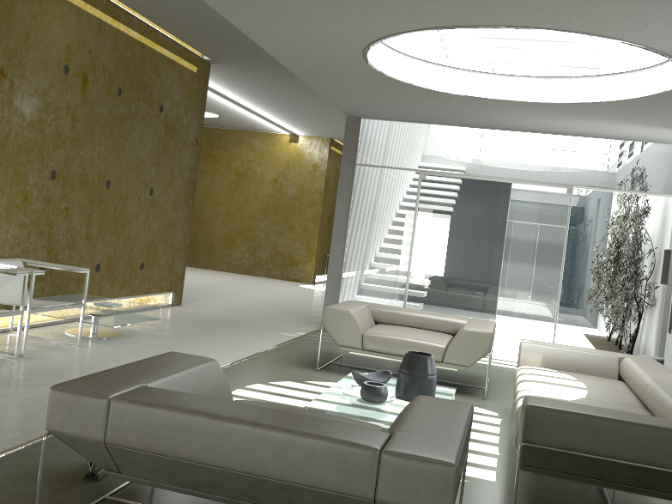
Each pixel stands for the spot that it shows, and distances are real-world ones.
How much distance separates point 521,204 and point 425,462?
6.95 m

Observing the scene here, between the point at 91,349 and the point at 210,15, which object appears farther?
the point at 210,15

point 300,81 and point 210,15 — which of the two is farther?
point 300,81

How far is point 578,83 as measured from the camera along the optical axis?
7003 millimetres

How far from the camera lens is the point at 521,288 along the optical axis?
9.01 metres

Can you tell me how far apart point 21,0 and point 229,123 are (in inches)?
401

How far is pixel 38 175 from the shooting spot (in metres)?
6.86

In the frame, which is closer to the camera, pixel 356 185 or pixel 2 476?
pixel 2 476

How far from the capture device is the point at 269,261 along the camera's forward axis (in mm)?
17246

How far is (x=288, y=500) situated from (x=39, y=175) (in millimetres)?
5175

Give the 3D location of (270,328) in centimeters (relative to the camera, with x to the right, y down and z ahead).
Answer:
(-78, 91, 913)

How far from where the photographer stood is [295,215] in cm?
1711

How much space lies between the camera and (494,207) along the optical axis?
9.08m

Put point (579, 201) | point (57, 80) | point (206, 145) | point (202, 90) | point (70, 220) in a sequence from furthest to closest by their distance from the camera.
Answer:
point (206, 145) → point (579, 201) → point (202, 90) → point (70, 220) → point (57, 80)

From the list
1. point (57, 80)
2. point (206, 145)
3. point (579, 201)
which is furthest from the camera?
point (206, 145)

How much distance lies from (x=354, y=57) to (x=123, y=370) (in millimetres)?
3932

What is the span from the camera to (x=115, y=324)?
6685 mm

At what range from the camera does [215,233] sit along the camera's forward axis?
1756 centimetres

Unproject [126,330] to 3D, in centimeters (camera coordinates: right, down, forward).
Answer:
(-210, 79, 762)

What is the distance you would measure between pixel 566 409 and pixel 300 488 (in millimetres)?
1520

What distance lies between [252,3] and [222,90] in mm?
7444

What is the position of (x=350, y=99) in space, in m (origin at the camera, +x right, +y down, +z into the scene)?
(0.16, -1.67, 8.27)

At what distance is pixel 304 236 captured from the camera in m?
17.1
